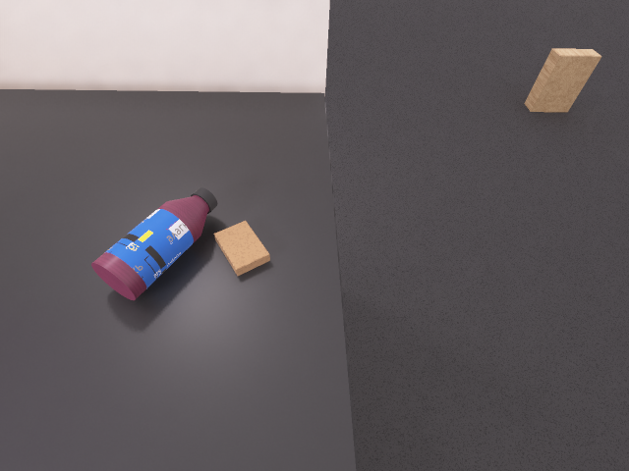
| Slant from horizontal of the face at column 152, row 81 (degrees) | 90 |
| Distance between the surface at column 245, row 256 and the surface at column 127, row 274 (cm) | 11.7 |
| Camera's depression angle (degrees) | 49 |
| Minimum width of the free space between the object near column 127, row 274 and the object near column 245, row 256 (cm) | 1.2 |
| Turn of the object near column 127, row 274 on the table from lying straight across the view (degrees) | 61 |
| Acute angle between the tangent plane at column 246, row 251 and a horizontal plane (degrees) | 0 |
